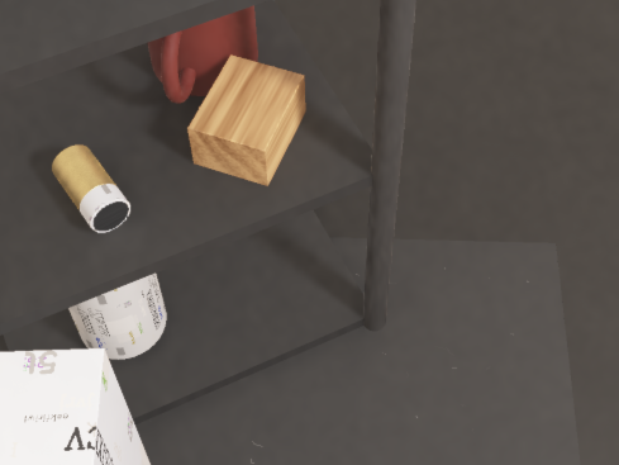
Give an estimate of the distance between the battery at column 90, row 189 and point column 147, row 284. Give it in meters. 0.129 m
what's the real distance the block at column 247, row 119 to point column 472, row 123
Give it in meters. 0.339 m
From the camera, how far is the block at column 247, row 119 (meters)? 0.599 m
